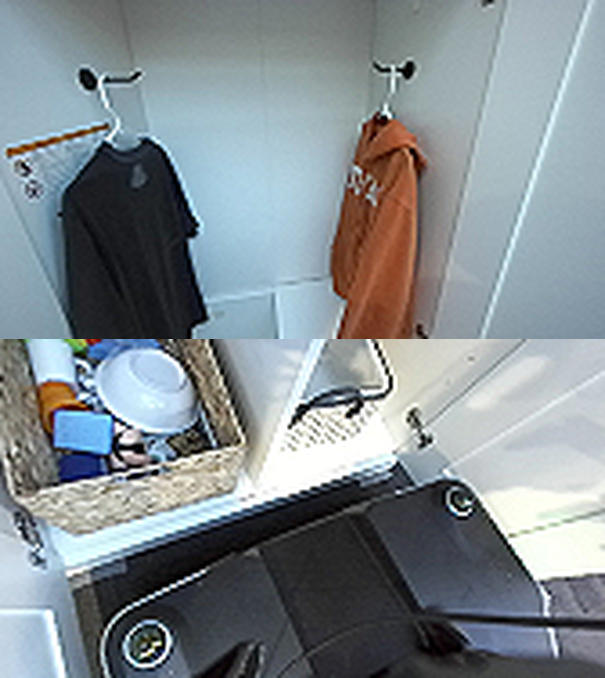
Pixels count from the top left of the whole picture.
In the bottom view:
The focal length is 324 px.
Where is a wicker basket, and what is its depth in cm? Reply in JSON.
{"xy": [128, 484], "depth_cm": 47.0}
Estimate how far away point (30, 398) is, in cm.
54.3
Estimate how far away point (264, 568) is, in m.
0.471
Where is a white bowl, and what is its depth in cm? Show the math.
Position in the image: (149, 387)
Opposite edges: (99, 391), (192, 391)
Apparent size = 192 - 99 = 93 px
Physical size ~ 15.9 cm
Depth = focal length * physical size / apparent size = 324 * 15.9 / 93 = 55.4 cm
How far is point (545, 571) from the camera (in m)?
0.666
